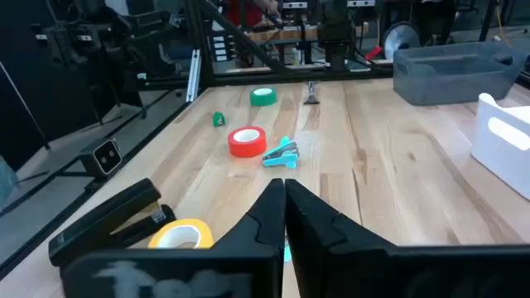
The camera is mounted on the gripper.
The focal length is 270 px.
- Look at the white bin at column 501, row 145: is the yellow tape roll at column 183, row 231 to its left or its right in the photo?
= left
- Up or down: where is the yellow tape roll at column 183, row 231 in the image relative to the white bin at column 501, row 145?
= down
